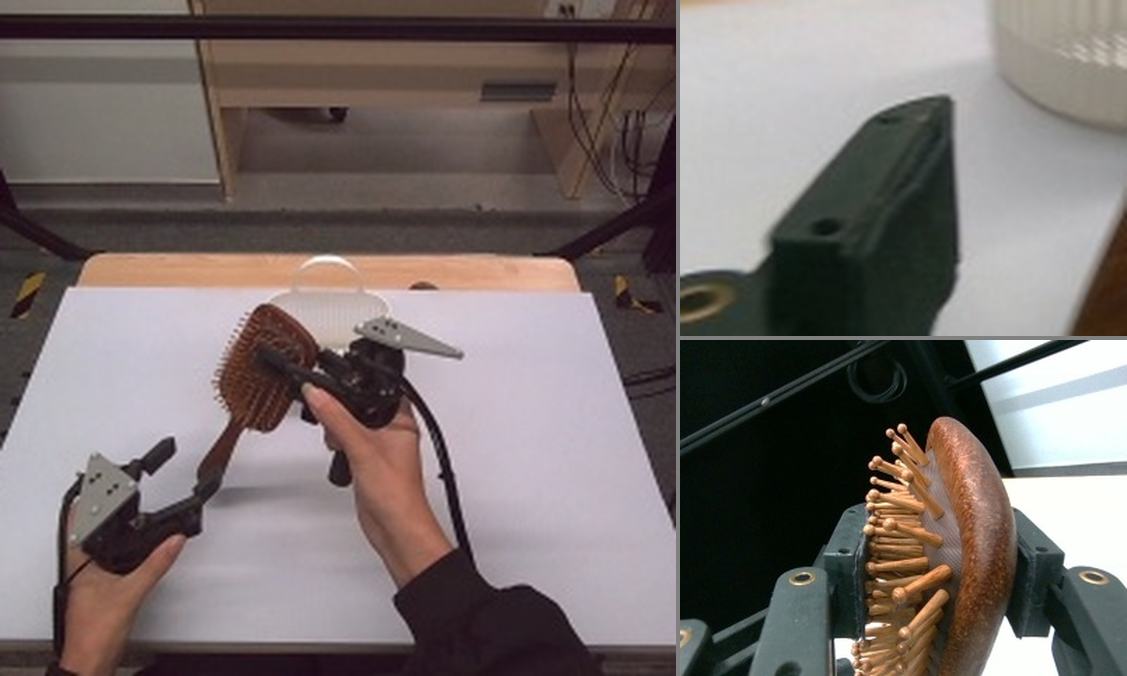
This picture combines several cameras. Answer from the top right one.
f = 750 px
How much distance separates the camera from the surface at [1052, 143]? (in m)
0.292m
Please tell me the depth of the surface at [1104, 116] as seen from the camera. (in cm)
29.1cm
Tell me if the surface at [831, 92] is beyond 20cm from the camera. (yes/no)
yes
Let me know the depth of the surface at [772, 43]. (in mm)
381mm
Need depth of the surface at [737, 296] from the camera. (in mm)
74mm
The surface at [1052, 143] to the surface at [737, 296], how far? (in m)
0.231m
